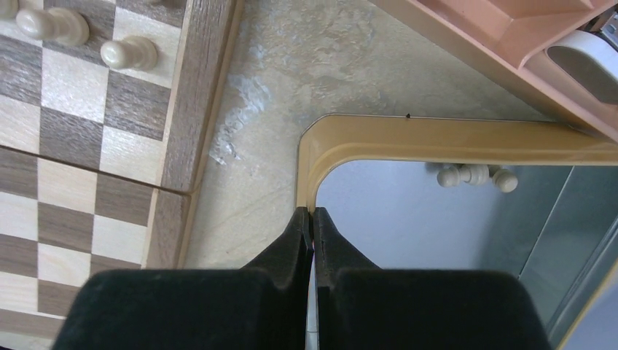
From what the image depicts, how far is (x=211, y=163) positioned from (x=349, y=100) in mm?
97

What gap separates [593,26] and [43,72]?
0.267m

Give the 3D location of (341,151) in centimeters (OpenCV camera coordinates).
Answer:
(1.1, -1.2, 13.1)

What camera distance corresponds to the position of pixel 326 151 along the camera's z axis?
0.134m

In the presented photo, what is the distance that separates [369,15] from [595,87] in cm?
12.6

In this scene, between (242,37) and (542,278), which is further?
(542,278)

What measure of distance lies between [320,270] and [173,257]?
159 millimetres

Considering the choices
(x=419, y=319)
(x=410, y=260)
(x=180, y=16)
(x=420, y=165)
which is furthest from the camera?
(x=410, y=260)

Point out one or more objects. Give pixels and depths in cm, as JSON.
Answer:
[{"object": "yellow tray", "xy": [437, 134], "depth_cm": 14.9}]

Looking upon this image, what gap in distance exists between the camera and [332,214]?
0.216 meters

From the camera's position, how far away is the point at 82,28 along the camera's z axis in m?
0.146

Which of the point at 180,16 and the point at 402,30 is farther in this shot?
the point at 402,30

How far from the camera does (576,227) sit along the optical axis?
0.640 ft

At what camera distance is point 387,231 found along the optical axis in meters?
0.226

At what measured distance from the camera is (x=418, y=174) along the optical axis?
211 mm

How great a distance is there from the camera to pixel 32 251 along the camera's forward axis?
195 millimetres

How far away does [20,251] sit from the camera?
0.194 m

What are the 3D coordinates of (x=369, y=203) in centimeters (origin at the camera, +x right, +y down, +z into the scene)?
(3.7, 1.6, 21.6)
